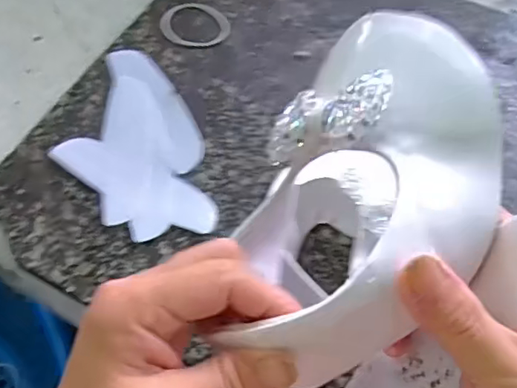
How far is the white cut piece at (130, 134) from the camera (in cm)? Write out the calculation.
Opposite edges: (109, 53), (208, 233)
Real span ~ 15.5 cm
Apparent span = sqrt((208 - 109)**2 + (233 - 53)**2) = 205 px
Focal length ~ 550 px
Distance from the camera = focal length * real span / apparent span = 550 * 15.5 / 205 = 41.6 cm
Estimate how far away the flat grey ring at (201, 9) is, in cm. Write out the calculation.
Opposite edges: (159, 25), (230, 25)
Real span ~ 6.1 cm
Apparent span = 230 - 159 = 71 px
Distance from the camera = focal length * real span / apparent span = 550 * 6.1 / 71 = 47.3 cm
